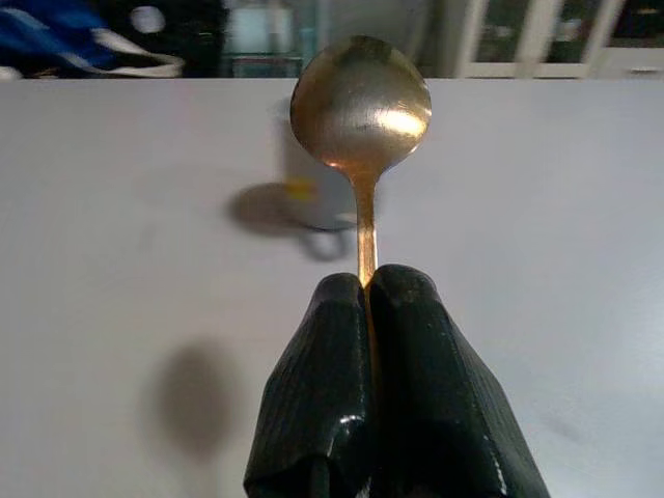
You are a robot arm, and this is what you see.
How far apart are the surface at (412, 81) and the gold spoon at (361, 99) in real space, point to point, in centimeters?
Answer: 2 cm
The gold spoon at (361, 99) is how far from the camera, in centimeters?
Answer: 13 cm
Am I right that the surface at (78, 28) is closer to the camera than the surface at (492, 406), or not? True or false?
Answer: False
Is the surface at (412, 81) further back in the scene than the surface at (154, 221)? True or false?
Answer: False
